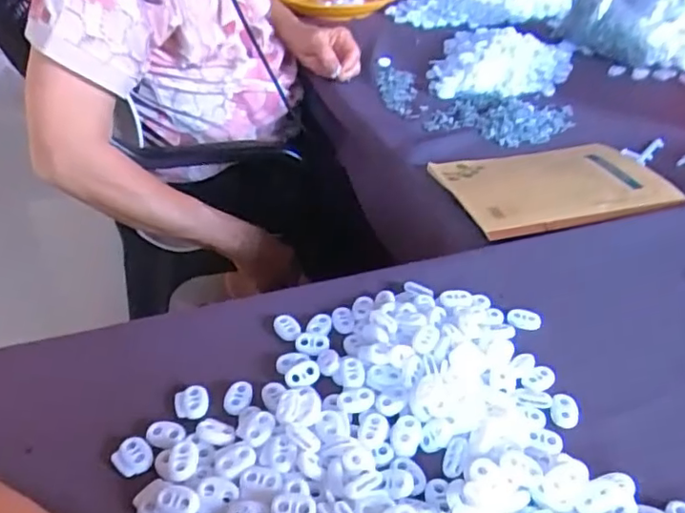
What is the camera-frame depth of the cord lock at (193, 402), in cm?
34.8
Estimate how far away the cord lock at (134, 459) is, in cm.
32.1
